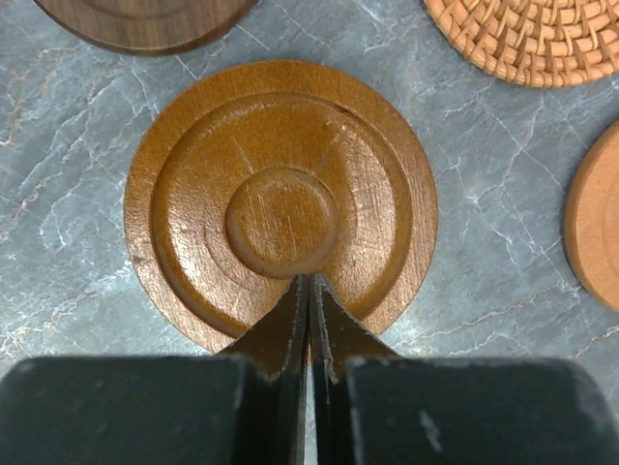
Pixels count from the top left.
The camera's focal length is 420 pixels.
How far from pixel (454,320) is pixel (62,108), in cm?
16.6 cm
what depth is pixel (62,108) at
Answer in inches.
5.7 in
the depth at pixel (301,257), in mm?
153 mm
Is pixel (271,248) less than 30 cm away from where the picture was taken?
Yes
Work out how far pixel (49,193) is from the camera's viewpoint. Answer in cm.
15.2 cm
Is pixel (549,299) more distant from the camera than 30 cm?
No
